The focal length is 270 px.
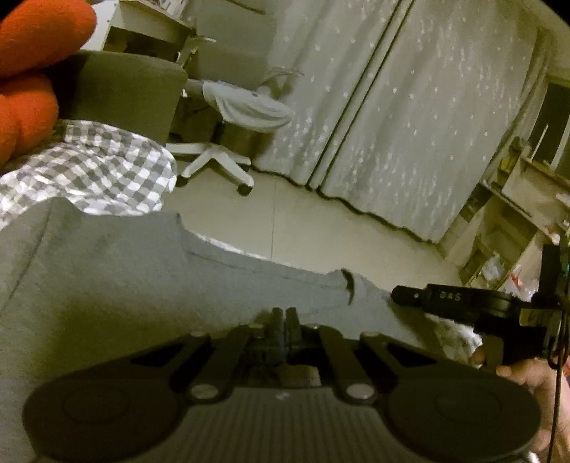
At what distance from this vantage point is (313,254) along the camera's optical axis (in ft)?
3.577

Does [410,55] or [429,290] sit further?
[410,55]

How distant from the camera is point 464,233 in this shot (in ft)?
5.469

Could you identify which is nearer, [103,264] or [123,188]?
[103,264]

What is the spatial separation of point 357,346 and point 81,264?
151mm

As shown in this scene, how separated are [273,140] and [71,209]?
146.3 cm

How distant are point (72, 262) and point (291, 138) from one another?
5.019 ft

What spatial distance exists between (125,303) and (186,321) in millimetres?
35

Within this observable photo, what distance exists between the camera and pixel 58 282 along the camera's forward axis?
0.347 feet

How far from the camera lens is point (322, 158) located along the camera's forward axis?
152.7 cm

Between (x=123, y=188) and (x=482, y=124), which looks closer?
(x=123, y=188)

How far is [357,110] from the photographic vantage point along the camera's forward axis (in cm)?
134.2

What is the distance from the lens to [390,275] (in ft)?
4.045

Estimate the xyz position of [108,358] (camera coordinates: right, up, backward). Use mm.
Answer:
(-80, -49, -97)

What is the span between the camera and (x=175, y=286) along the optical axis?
0.149 m

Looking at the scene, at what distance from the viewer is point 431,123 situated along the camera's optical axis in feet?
4.428

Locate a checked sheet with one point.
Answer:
(96, 171)

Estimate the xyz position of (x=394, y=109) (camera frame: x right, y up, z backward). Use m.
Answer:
(0.682, 0.849, -1.327)
